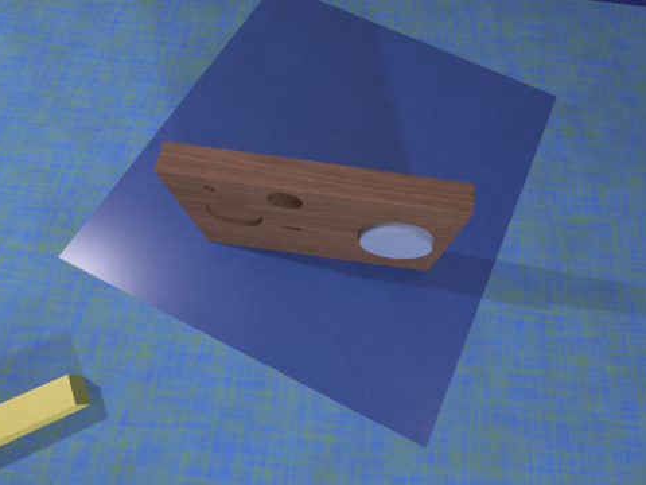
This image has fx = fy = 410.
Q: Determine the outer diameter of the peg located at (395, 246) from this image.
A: 2.1 in
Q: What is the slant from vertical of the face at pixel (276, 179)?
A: 88°
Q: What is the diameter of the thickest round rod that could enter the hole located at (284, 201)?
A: 0.9 in
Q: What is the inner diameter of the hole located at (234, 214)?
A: 1.6 in
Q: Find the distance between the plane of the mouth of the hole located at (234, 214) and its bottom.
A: 0.2 in
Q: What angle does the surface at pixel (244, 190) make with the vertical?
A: 0°
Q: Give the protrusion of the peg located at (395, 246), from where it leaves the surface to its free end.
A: 0.3 in
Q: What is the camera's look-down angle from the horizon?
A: 70°
